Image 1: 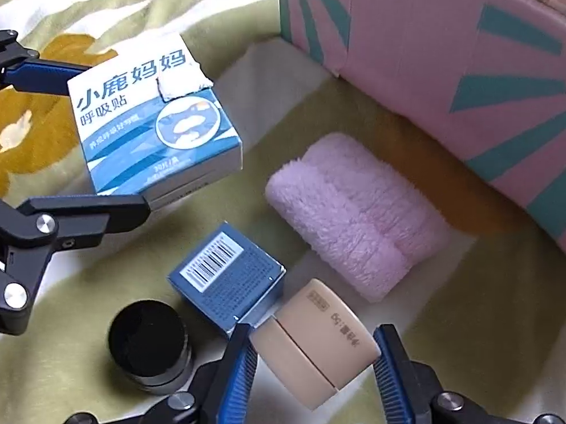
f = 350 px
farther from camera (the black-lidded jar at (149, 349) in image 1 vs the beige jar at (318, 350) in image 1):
black-lidded jar
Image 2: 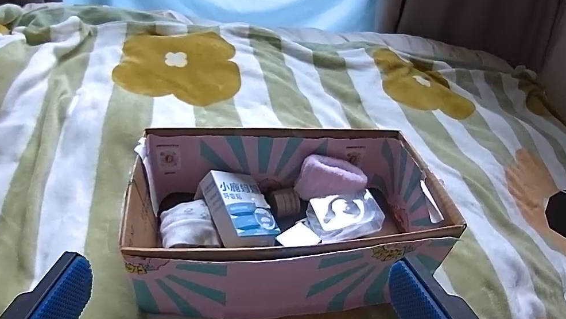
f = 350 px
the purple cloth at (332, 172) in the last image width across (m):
0.045
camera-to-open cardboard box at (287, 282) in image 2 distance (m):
0.279
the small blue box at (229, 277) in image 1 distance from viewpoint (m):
0.134
